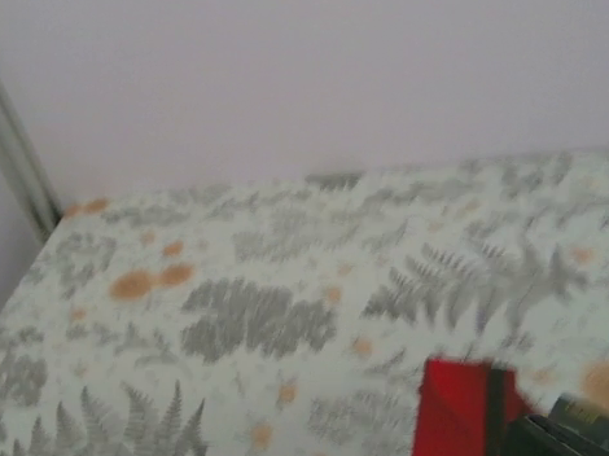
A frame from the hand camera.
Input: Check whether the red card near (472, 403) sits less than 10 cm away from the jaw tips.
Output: no
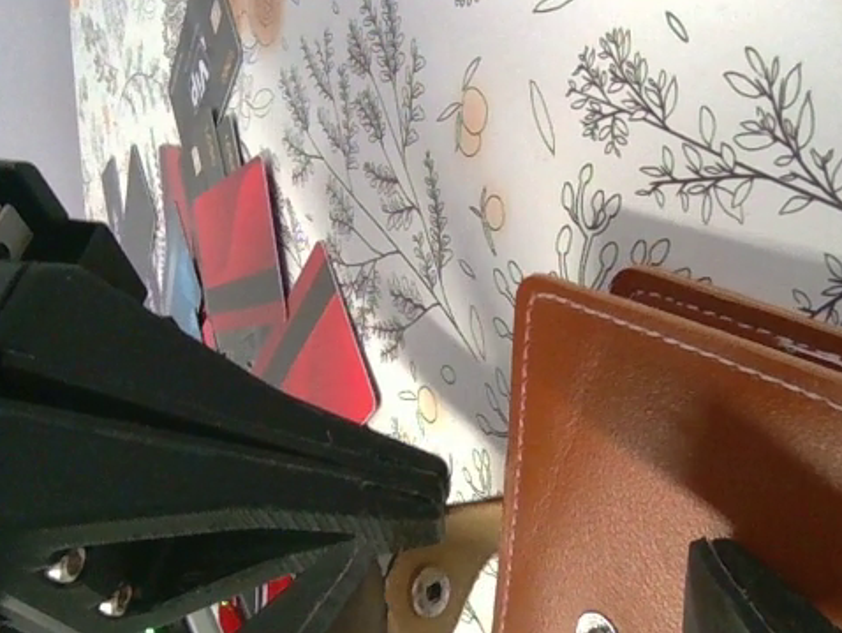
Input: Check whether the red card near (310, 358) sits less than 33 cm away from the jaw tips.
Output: yes
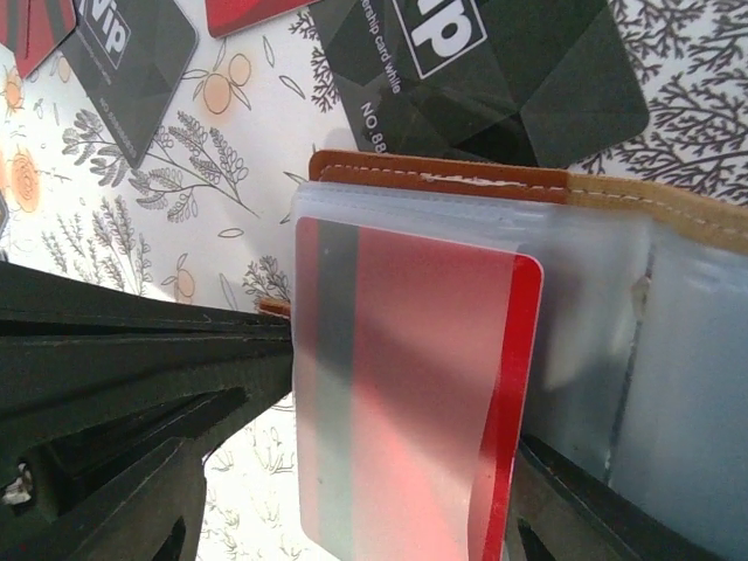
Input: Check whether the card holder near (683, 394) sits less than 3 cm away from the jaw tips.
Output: no
